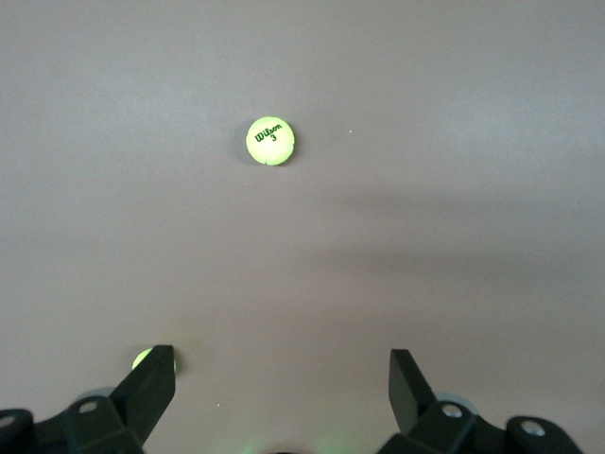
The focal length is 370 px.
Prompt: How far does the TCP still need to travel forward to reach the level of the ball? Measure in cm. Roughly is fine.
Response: It's 36cm.

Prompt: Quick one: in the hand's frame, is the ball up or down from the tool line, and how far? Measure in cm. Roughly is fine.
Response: Approximately 16cm up.

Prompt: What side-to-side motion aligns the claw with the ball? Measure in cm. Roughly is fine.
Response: Approximately 4cm to the left.

